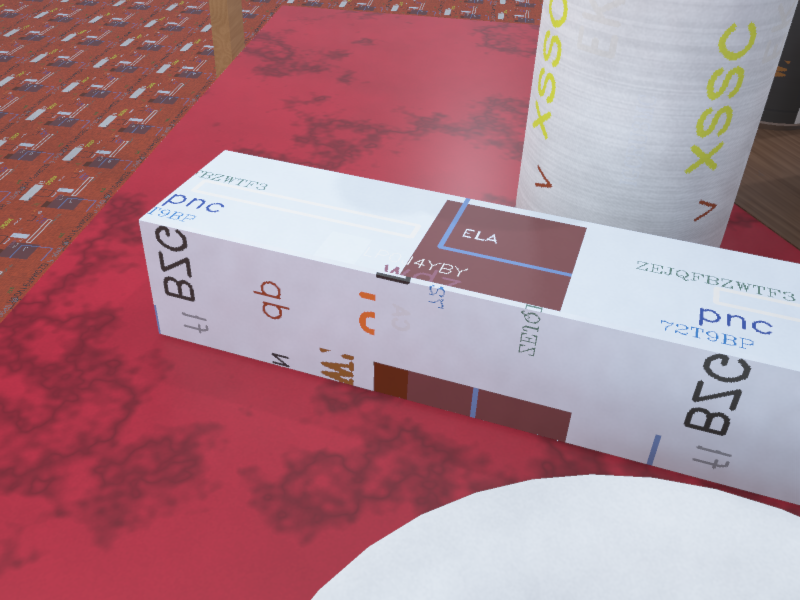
1. Camera-to-pixel <288, 198> range?
approximately 21.7 cm
2. depth from camera for pixel <549, 76>
approximately 22.6 cm
3. What's the depth to pixel <426, 324>?
approximately 19.3 cm
4. How far is pixel <102, 44> from me, looking through this camera?
approximately 285.5 cm
5. Pixel <549, 76> to pixel <210, 52>, how far?
approximately 281.5 cm
6. Pixel <210, 52> is how far from the camera?
approximately 282.8 cm
7. How far apart are pixel <102, 44> and pixel <288, 198> in real space, point to point?
approximately 296.4 cm
8. Give me the range from the camera to pixel <454, 537>.
approximately 15.9 cm
